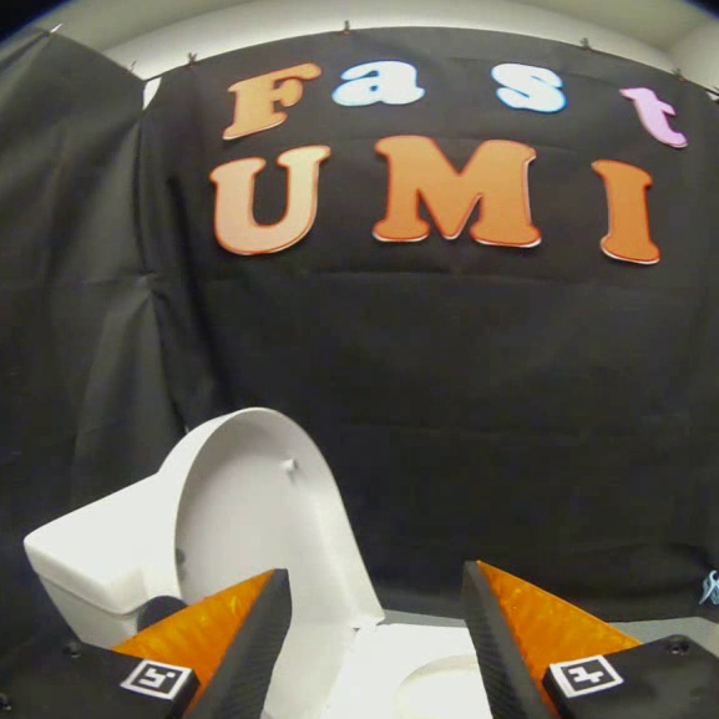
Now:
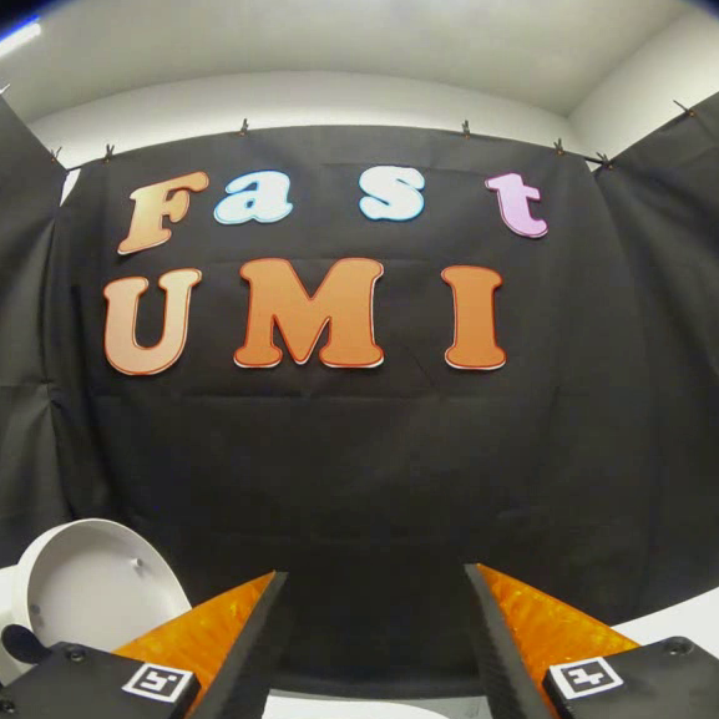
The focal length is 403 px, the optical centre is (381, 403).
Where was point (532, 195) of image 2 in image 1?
[667, 109]
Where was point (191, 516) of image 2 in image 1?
[318, 408]
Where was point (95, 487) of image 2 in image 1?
[201, 383]
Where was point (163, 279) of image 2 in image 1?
[283, 157]
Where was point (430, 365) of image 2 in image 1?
[586, 253]
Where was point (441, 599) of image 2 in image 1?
[574, 506]
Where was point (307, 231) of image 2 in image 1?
[444, 113]
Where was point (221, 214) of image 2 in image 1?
[341, 98]
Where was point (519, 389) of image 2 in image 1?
[671, 289]
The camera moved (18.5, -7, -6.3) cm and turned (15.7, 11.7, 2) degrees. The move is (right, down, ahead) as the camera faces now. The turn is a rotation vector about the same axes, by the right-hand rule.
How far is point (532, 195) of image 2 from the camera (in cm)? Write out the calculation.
In image 1: (667, 109)
Lens distortion: too large to triangulate
Depth ≈ 115.0 cm
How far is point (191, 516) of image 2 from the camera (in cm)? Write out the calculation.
In image 1: (318, 408)
Lens distortion: too large to triangulate
Depth ≈ 105.0 cm
